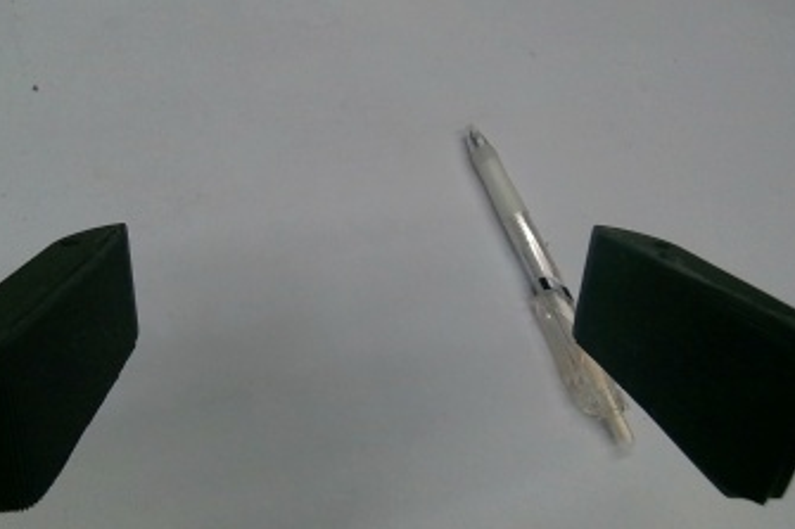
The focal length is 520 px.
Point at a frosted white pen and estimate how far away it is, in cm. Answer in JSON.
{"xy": [589, 385], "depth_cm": 19.0}
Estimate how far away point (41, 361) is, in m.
0.068
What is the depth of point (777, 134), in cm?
28.3
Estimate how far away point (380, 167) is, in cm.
23.8
